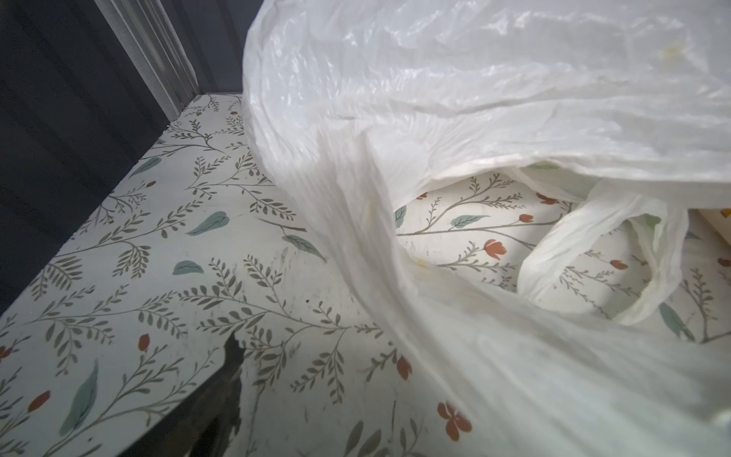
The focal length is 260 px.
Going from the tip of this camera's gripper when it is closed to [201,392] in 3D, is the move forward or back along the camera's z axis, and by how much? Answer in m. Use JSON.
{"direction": "back", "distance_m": 0.018}

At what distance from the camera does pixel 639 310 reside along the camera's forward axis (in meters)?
0.152

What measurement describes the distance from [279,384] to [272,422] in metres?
0.016

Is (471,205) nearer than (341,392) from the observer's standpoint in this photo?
No

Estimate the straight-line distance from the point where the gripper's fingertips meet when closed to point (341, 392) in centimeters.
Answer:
5.1

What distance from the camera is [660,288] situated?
0.519 feet

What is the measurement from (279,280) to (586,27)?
19.9 cm

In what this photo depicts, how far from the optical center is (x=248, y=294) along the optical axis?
0.169 metres

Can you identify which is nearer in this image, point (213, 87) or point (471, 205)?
point (471, 205)

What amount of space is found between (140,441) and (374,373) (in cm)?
10.0

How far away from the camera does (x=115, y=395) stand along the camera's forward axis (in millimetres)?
137

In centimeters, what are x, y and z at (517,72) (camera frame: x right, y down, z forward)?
(6.7, -6.5, 11.3)

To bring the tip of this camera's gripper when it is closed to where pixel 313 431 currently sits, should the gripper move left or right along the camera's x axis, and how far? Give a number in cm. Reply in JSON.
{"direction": "left", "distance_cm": 2.4}

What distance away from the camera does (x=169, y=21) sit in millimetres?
327

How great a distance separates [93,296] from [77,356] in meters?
0.039

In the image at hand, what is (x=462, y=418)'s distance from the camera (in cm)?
12.5

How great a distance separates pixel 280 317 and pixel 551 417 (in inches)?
5.44

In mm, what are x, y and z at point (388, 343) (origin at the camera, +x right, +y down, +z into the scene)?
(13, 62, 148)

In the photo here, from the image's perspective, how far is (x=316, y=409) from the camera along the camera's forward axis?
0.130 metres

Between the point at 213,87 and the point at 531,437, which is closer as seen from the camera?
the point at 531,437

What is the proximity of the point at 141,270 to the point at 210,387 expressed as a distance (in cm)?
15.6

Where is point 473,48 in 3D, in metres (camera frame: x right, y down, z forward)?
(0.049, -0.076, 0.115)

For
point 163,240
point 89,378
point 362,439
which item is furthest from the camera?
point 163,240

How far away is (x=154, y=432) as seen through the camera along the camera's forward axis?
0.208 ft

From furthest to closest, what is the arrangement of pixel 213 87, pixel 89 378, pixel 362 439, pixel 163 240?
pixel 213 87, pixel 163 240, pixel 89 378, pixel 362 439

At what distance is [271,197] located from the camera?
0.732 ft

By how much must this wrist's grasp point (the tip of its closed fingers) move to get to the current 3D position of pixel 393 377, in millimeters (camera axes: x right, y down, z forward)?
(16, 24, 43)
